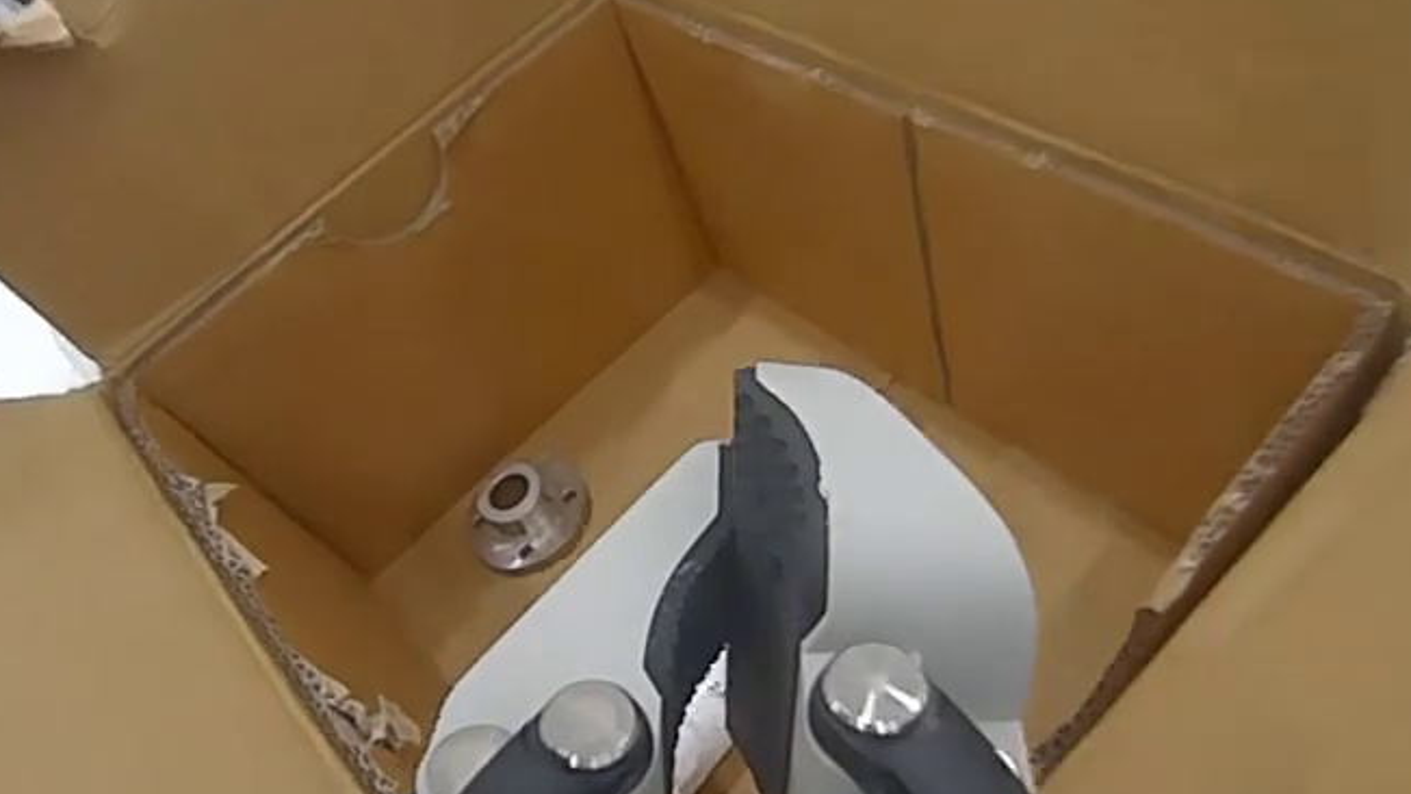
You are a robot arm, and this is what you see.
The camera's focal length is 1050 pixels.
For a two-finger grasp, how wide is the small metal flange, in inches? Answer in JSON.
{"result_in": 1.9}
